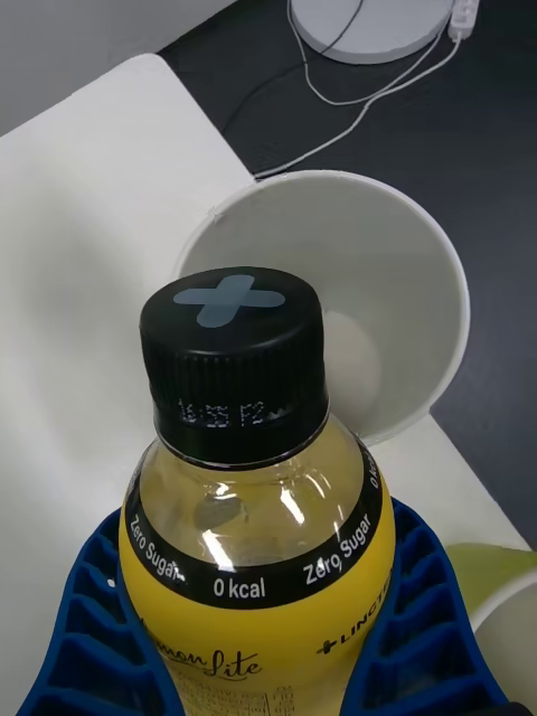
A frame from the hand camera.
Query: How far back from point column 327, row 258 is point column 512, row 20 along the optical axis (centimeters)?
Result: 104 centimetres
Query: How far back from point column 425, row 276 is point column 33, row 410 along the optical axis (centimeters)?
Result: 21 centimetres
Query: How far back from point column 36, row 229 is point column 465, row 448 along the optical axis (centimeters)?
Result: 54 centimetres
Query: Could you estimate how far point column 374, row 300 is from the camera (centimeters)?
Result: 45 centimetres
